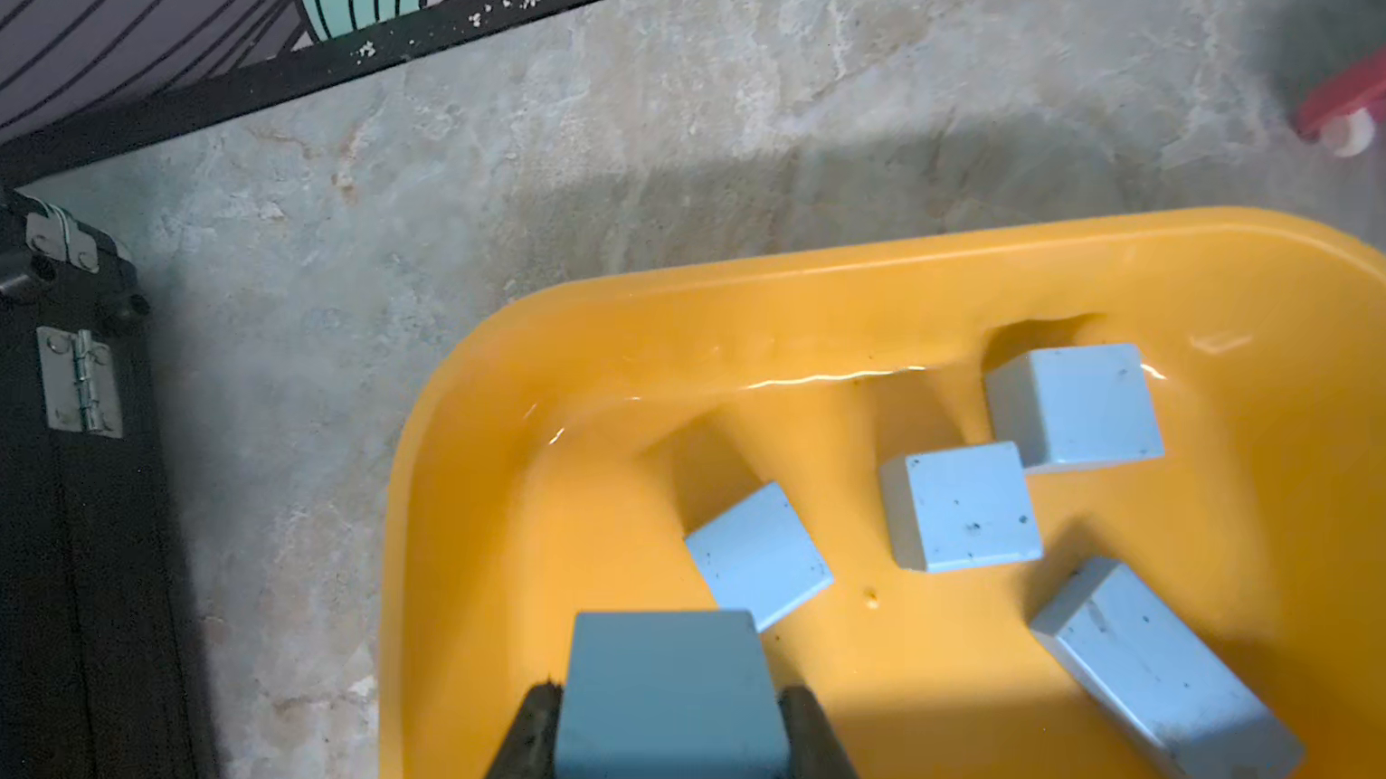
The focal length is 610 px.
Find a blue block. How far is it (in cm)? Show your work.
Position in the image: (669, 752)
Opposite edges: (555, 752), (789, 752)
Span in the image = 789 - 555 = 234 px
Physical span: about 3.0 cm
Depth = focal length * physical span / span in the image = 610 * 3.0 / 234 = 7.8 cm
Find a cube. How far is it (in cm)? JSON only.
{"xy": [959, 511], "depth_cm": 16.2}
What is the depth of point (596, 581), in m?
0.196
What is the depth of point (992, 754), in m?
0.175
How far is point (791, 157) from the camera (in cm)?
22.6
